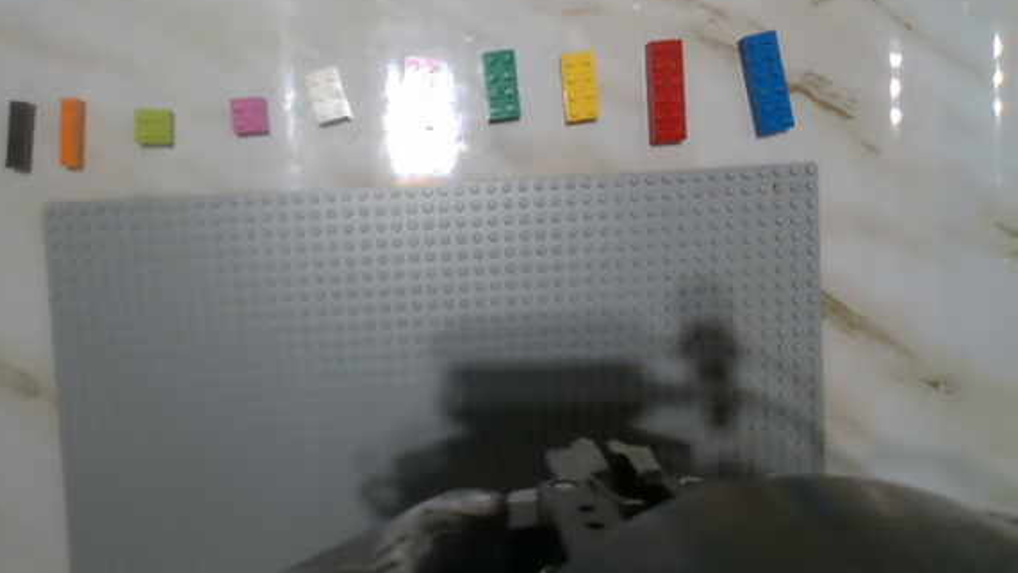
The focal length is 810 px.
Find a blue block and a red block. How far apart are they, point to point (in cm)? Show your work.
Blue block: at (762, 65), depth ≈ 39.5 cm
Red block: at (664, 50), depth ≈ 39.4 cm
Offset across the image ≈ 4.8 cm
Depth offset = 39.5 - 39.4 = 0.1 cm
Total distance = √(offset across the image² + depth offset²) = √(4.8² + 0.1²) = 4.8 cm
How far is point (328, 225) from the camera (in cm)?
40.0
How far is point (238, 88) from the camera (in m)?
0.396
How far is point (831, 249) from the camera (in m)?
0.410
